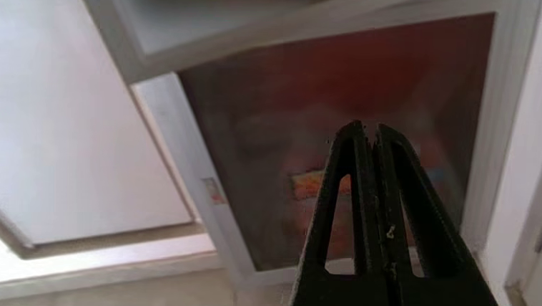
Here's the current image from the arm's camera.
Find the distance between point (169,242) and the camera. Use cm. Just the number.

146.0

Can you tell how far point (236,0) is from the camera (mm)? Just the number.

593

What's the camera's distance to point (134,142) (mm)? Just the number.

1217

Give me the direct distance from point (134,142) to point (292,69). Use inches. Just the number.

22.3

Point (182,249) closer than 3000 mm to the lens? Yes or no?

Yes.

